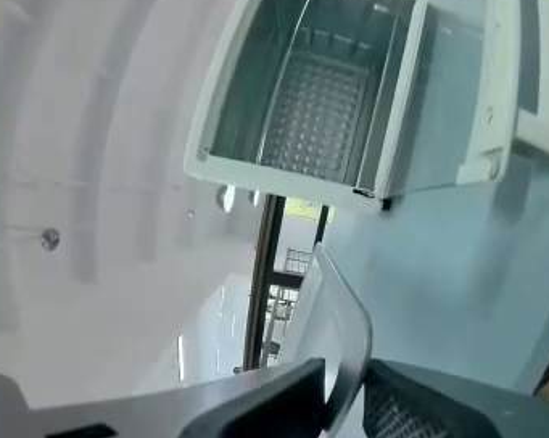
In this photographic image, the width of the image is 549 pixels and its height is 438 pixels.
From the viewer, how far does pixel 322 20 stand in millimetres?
393

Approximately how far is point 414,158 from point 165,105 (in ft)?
15.191

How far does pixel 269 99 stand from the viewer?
513mm

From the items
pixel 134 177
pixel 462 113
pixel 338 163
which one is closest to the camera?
pixel 462 113

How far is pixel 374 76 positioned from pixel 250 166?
39.9 centimetres

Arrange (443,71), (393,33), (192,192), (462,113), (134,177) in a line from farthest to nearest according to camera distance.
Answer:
(192,192) → (134,177) → (393,33) → (443,71) → (462,113)

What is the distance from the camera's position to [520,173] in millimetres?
95

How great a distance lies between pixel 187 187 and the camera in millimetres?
5003

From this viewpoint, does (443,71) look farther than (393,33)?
No

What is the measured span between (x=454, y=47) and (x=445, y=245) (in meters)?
0.238

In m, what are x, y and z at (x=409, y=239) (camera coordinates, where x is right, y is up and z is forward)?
(0.143, -0.020, 0.232)

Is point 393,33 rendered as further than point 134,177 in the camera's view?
No

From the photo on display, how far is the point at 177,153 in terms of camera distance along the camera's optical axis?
459.1 cm

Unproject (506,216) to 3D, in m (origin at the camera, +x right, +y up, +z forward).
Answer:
(0.135, 0.005, 0.102)

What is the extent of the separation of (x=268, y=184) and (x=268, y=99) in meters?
0.300

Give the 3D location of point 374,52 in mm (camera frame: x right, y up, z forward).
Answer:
(187, 357, 432)

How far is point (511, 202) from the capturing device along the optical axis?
10.0 centimetres

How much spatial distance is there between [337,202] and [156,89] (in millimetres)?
4465

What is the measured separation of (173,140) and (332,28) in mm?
4562

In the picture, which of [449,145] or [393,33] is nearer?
[449,145]

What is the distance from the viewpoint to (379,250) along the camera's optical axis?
12.41 inches

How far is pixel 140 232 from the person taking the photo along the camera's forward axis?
413.6 centimetres

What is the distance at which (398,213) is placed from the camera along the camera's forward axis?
279 millimetres
